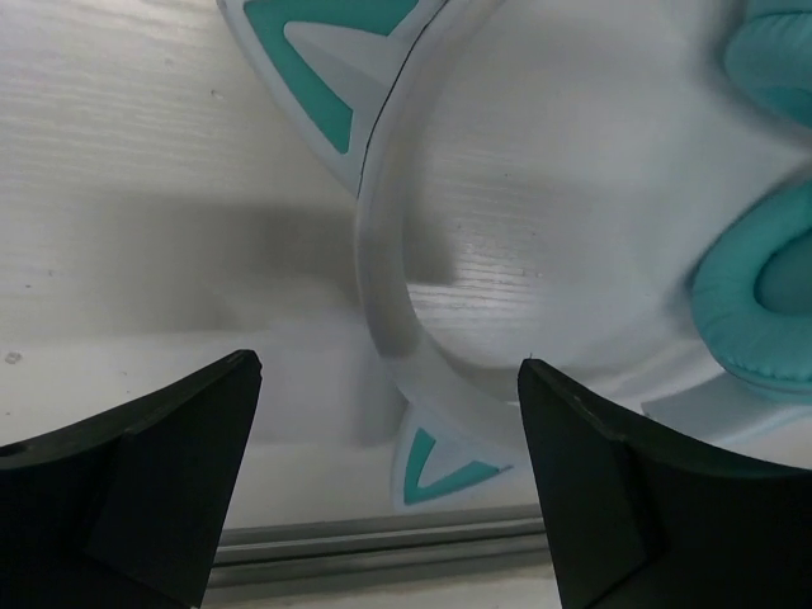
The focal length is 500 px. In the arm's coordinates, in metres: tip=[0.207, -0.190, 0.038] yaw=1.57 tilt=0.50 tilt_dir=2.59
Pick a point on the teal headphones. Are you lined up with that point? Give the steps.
Teal headphones: pixel (754, 278)
Going straight down, the gripper lands at: (373, 337)
Gap right in the picture ≈ 0.135 m
Gap up in the picture ≈ 0.014 m
Picture right, in the arm's axes = (cos(yaw), sin(yaw)) = (cos(1.57), sin(1.57)) = (0.001, 1.000)
Picture up, in the arm's axes = (-sin(yaw), cos(yaw)) = (-1.000, 0.001)
Move = gap right · picture right + gap up · picture up = 0.135 · (0.001, 1.000) + 0.014 · (-1.000, 0.001) = (-0.014, 0.135) m
New position = tip + move = (0.207, -0.190) + (-0.014, 0.135) = (0.193, -0.055) m
Distance to move = √((-0.014)² + 0.135²) = 0.136 m
Lined up (within 0.02 m)? 0.136 ≥ 0.02, so no
